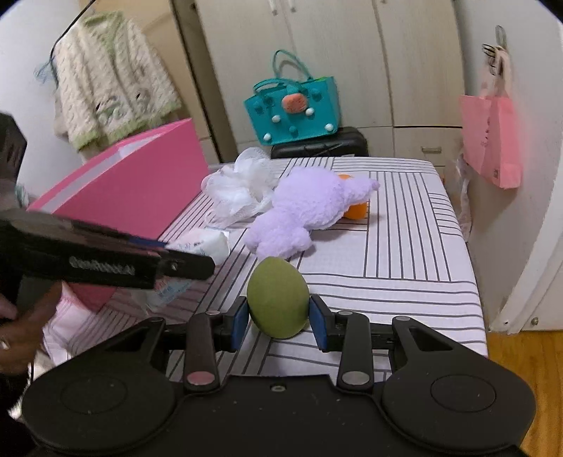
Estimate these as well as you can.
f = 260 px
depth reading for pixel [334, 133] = 89 centimeters
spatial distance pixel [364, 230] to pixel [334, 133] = 77 centimeters
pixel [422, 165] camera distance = 33 centimeters
